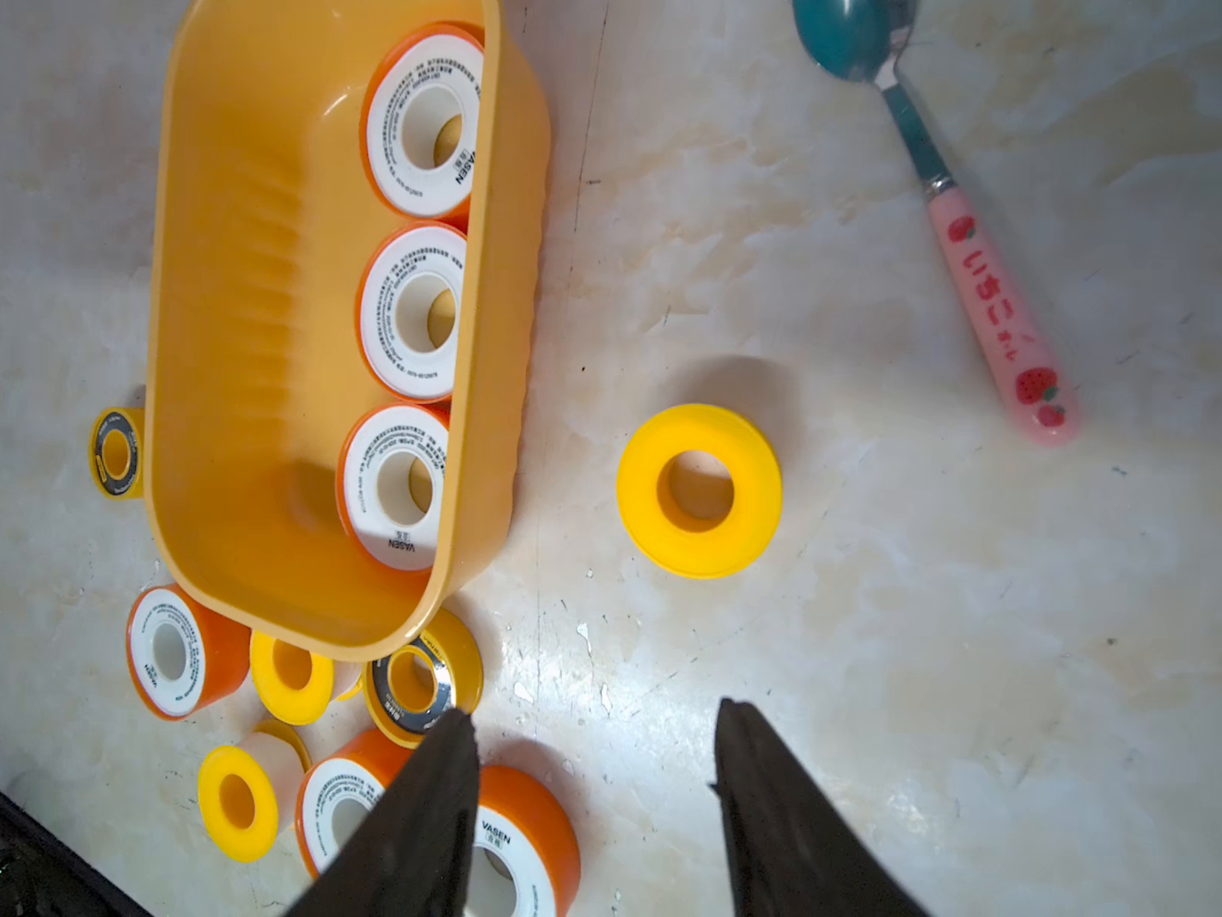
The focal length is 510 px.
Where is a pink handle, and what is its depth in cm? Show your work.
Position in the image: (1039, 399)
Endpoints: (933, 198), (1063, 443)
Size in pixels = sqrt((1063 - 933)**2 + (443 - 198)**2) = 277 px
Real size ~ 8.2 cm
Distance from the camera = focal length * real size / size in pixels = 510 * 8.2 / 277 = 15.1 cm
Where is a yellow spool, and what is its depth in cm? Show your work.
Position in the image: (703, 549)
Endpoints: (617, 492), (781, 492)
Size in pixels = 781 - 617 = 164 px
Real size ~ 5.7 cm
Distance from the camera = focal length * real size / size in pixels = 510 * 5.7 / 164 = 17.7 cm
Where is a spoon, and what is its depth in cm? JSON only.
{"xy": [855, 33], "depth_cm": 17.2}
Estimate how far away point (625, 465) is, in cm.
18.9
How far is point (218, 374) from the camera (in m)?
0.249
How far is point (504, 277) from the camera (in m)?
0.194
